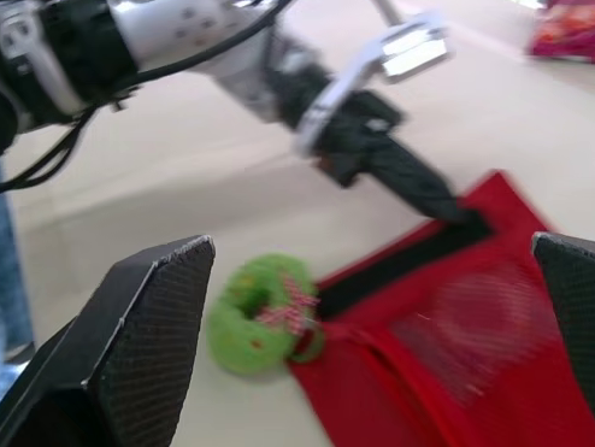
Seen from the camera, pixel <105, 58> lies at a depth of 29 cm.
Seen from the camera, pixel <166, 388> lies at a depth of 8 cm.
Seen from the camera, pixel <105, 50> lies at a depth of 29 cm.
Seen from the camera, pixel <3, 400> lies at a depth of 6 cm.
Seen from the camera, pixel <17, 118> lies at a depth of 29 cm.
